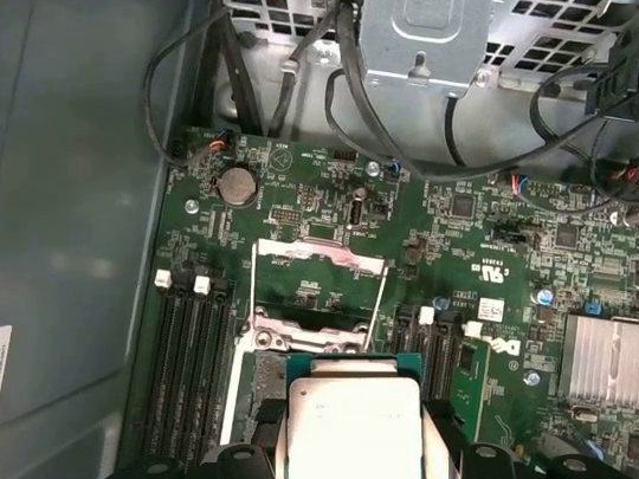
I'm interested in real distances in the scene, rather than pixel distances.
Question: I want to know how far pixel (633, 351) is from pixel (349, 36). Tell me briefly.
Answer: Best guess: 0.210 m.

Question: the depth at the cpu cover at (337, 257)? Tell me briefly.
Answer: Estimated at 0.252 m.

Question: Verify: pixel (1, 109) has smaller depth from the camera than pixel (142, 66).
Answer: Yes

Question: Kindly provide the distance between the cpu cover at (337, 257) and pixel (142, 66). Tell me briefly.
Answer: Approximately 0.133 m.

